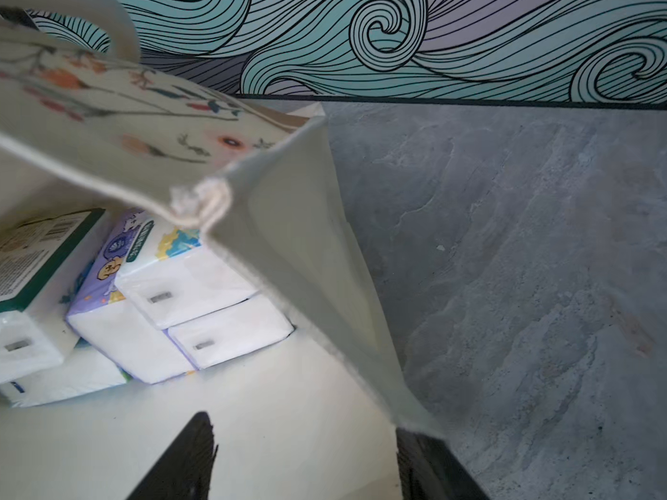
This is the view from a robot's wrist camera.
camera-to-spot at pixel (400, 229) distance: 16.0 inches.
the spot at pixel (513, 310) z-depth: 13.6 inches.
measured depth of the spot at pixel (451, 173): 17.8 inches.
nearest pick (the spot at pixel (521, 363), the spot at pixel (650, 111)): The spot at pixel (521, 363).
lens-to-spot at pixel (544, 344) distance: 12.8 inches.
camera depth of the spot at pixel (167, 410): 10.7 inches.
distance the spot at pixel (400, 229) to the spot at pixel (650, 111): 15.2 inches.
